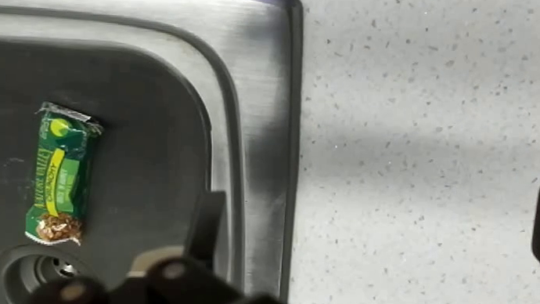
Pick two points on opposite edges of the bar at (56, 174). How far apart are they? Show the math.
True size ~ 4.1 cm
Edges: (34, 170), (87, 181)
Apparent size = sqrt((87 - 34)**2 + (181 - 170)**2) = 54 px
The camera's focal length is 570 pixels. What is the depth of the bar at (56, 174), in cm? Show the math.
Depth = focal length * true size / apparent size = 570 * 4.1 / 54 = 43.3 cm
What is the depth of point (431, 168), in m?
0.318
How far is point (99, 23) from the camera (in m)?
0.298
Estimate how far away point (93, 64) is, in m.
0.440
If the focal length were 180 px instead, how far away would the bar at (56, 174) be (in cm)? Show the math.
Depth = focal length * true size / apparent size = 180 * 4.1 / 54 = 13.7 cm
